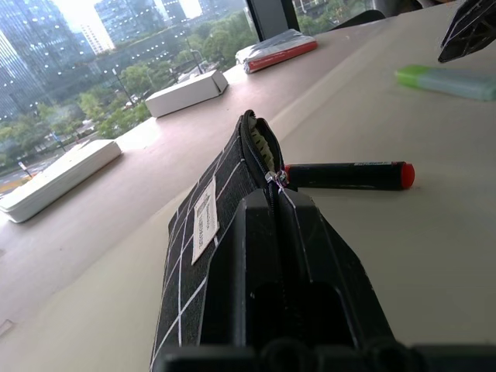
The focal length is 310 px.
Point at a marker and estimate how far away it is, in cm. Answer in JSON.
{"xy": [390, 174], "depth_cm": 19.6}
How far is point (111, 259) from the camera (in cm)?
27.6
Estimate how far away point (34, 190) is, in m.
0.479
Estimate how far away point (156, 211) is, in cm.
31.7
